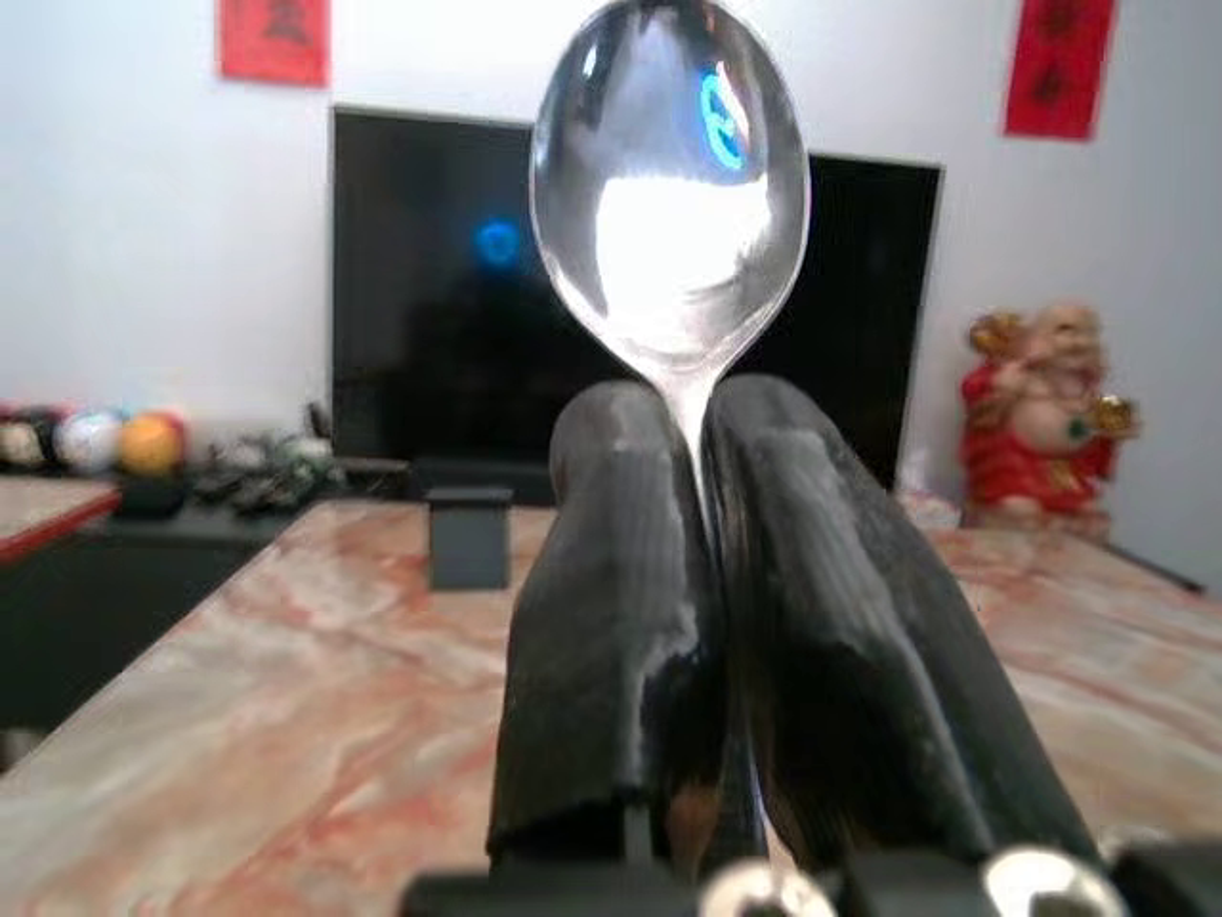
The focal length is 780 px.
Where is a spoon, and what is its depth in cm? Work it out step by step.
Pixel: (669, 153)
Edge pixels: (547, 269), (797, 269)
Size in the image = 797 - 547 = 250 px
Physical size: about 3.5 cm
Distance = focal length * physical size / size in the image = 780 * 3.5 / 250 = 10.9 cm
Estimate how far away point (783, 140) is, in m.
0.110
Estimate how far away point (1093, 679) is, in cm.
55.8
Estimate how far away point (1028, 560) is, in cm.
84.0
